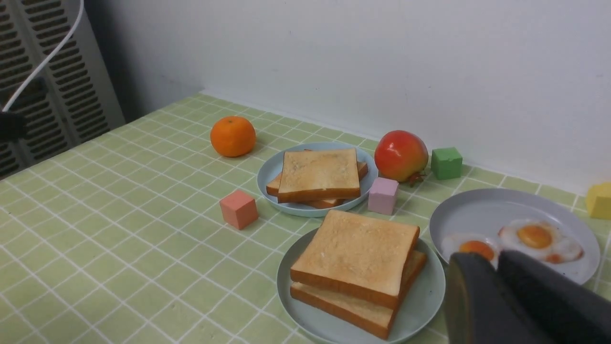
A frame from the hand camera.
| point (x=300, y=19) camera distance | 0.74 meters |
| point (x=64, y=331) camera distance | 0.48 meters |
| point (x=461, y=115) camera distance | 0.65 meters |
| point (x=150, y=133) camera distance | 0.86 meters |
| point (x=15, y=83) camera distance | 0.91 meters |
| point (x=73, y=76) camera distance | 1.00 meters |
